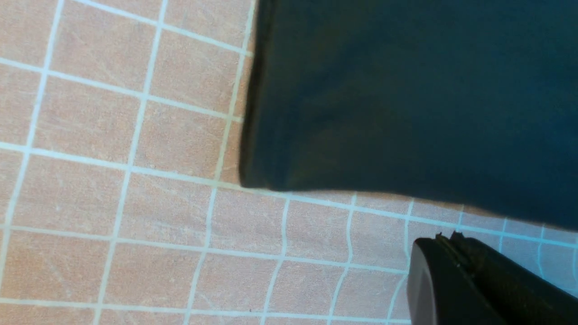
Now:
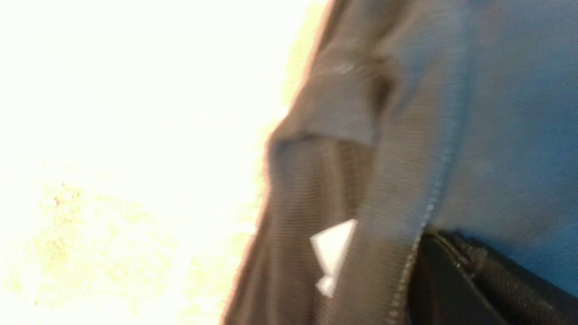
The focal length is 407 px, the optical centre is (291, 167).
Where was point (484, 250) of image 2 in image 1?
on the gripper
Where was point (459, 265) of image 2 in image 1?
on the gripper
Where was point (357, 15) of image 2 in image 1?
out of view
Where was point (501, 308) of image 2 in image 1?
on the gripper
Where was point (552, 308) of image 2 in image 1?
on the gripper
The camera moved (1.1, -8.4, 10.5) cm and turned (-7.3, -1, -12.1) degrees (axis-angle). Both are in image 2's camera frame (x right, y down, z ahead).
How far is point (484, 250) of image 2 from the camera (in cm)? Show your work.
In image 1: it moves with the camera, so can't triangulate
Depth ≈ 10.7 cm
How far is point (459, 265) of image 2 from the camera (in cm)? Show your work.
In image 1: it moves with the camera, so can't triangulate
Depth ≈ 9.9 cm
